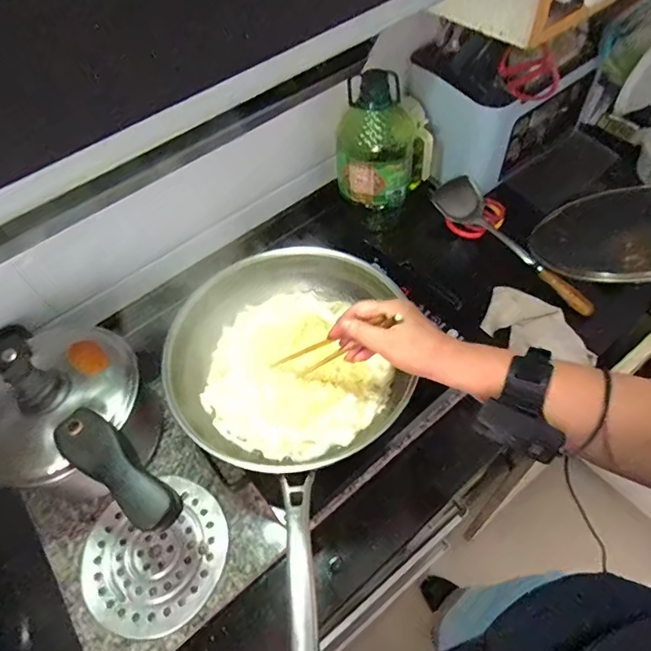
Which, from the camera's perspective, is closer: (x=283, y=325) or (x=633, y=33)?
(x=283, y=325)

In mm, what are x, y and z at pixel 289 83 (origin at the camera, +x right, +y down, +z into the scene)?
(-64, -437, 857)

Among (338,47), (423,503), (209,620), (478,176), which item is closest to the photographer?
(209,620)

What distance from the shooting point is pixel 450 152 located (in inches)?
37.76

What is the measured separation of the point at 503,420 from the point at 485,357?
0.214ft

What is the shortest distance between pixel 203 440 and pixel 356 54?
64.3 cm

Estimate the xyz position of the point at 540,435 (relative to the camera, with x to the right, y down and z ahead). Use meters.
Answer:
(0.184, 0.094, 0.405)

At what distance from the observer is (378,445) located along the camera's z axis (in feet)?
2.238

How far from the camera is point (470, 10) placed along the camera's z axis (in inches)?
22.65

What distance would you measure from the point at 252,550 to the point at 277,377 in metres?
0.225

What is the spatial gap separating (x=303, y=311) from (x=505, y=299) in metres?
0.331

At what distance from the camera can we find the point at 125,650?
22.38 inches

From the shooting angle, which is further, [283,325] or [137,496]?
[283,325]

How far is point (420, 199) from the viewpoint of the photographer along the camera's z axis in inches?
37.21

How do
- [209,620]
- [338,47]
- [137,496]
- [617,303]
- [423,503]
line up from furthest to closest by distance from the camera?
[617,303] > [338,47] > [423,503] > [209,620] > [137,496]

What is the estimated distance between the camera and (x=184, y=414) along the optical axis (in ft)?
1.878

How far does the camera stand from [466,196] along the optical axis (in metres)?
0.936

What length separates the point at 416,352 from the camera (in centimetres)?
46.8

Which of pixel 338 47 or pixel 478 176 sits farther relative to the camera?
pixel 478 176

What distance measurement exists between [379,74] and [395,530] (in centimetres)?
69.5

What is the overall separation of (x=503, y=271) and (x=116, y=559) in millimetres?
782

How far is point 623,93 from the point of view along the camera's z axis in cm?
100.9

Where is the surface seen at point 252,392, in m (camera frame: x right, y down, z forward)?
(-0.098, 0.090, 0.639)
